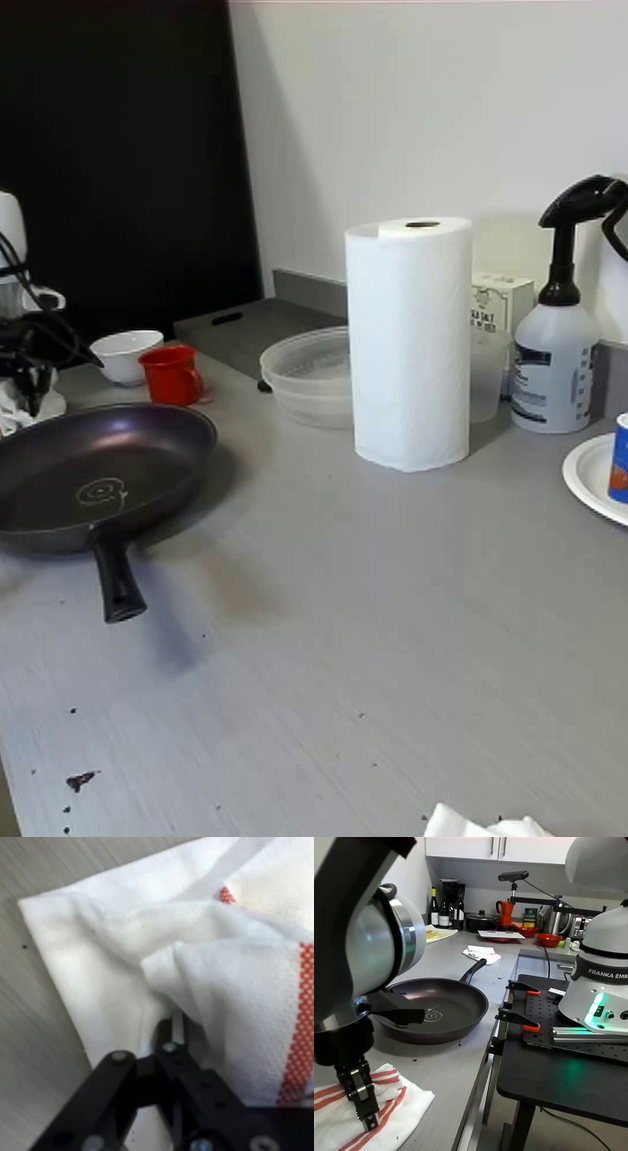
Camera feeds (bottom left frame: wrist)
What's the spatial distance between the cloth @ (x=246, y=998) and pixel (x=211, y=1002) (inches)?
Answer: 0.5in
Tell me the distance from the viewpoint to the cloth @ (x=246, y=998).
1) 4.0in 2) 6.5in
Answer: 1
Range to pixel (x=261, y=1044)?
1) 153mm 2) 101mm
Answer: 2
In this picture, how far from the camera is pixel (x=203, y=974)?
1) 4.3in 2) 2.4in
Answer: 1
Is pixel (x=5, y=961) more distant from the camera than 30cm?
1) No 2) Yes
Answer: 1
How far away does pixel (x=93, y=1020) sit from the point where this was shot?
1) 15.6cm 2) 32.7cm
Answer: 1
